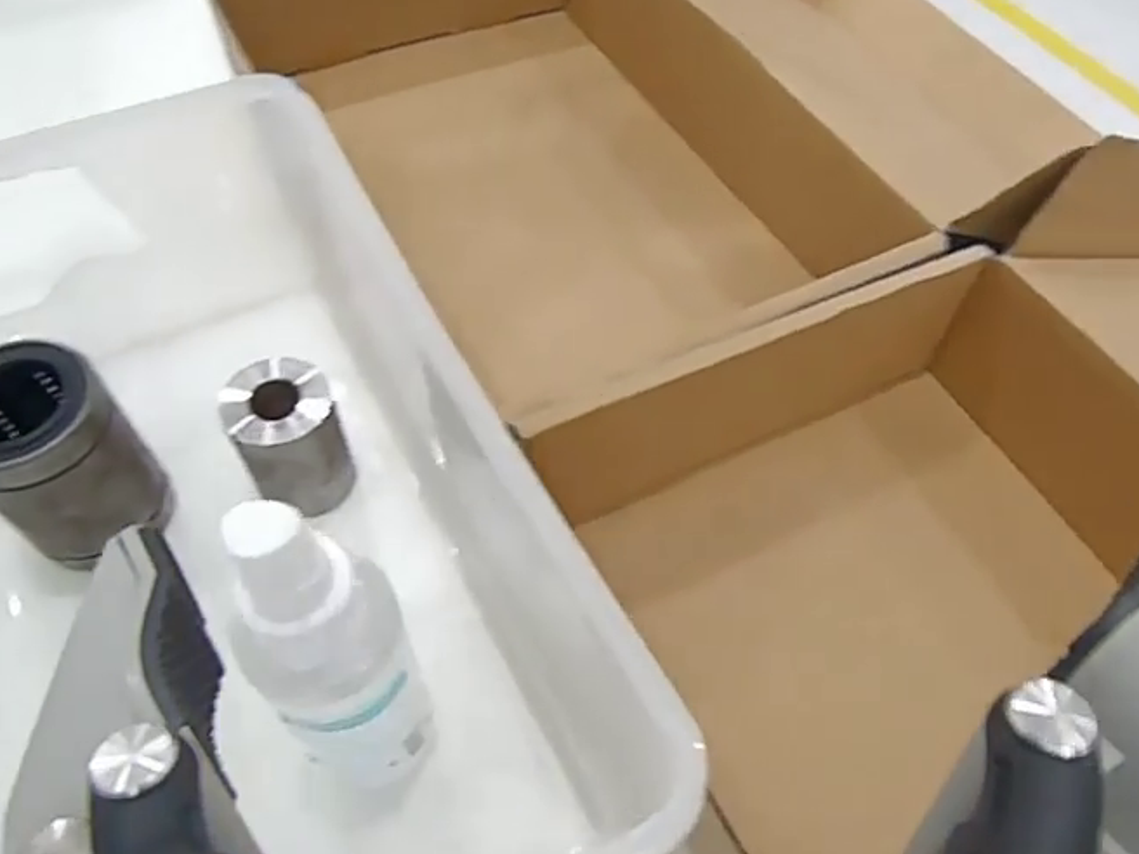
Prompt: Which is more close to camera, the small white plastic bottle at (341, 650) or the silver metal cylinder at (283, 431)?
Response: the small white plastic bottle

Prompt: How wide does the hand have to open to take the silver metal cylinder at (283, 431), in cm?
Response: around 3.5 centimetres

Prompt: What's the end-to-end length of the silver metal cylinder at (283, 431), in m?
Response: around 0.062 metres

